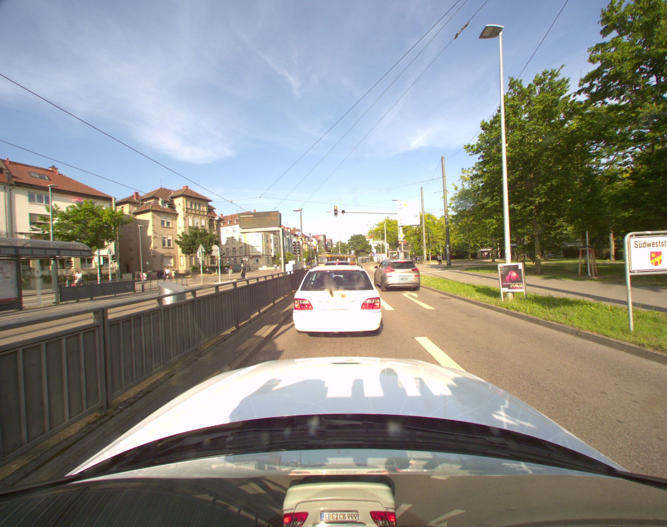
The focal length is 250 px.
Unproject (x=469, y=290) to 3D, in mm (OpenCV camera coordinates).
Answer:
(5476, 1154, 10424)

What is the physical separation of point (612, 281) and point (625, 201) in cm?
315

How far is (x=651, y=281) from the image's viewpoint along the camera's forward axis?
9.84 meters

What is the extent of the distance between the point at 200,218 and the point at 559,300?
2268 inches

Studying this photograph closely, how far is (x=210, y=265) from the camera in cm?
5354

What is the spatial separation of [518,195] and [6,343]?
21617 mm

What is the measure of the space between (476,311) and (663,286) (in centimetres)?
657

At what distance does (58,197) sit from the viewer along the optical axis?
34567 mm

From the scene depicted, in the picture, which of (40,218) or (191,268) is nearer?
(40,218)

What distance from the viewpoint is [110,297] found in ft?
47.8

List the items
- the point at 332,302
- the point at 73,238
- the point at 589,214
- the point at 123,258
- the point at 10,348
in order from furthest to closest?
1. the point at 123,258
2. the point at 73,238
3. the point at 589,214
4. the point at 10,348
5. the point at 332,302

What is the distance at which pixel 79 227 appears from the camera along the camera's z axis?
27.8m

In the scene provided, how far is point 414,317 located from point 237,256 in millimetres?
78262

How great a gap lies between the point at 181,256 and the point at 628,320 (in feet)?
187

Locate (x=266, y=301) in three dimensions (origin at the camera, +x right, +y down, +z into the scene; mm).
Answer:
(-2053, 1113, 7137)

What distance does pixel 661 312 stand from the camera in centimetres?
524

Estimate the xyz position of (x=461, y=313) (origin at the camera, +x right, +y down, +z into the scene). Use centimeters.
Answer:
(351, 144, 713)

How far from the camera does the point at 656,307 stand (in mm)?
5747

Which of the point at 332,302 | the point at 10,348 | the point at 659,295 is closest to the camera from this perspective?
the point at 332,302

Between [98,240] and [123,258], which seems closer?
[98,240]

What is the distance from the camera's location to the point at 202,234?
43147 mm

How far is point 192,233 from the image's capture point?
41.8 meters
